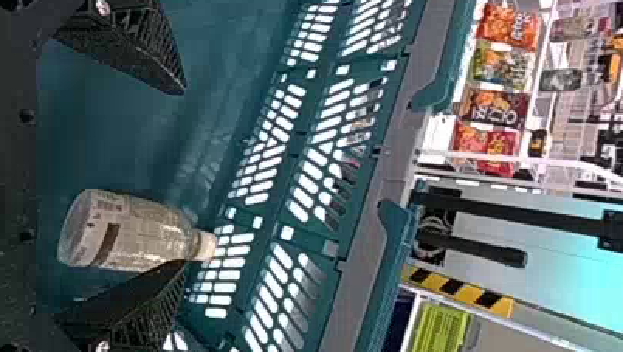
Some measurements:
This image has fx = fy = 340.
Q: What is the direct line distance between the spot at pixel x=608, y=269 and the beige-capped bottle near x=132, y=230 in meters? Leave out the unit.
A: 1.90
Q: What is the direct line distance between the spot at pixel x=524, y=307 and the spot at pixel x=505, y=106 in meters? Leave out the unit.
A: 1.04
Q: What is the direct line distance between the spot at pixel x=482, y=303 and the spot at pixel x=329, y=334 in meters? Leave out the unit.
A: 1.75
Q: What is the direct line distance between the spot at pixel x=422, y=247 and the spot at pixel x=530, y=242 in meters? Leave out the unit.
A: 0.59
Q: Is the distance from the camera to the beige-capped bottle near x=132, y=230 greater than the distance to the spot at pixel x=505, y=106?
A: Nope.
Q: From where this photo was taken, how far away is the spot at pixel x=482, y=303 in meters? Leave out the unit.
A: 1.67
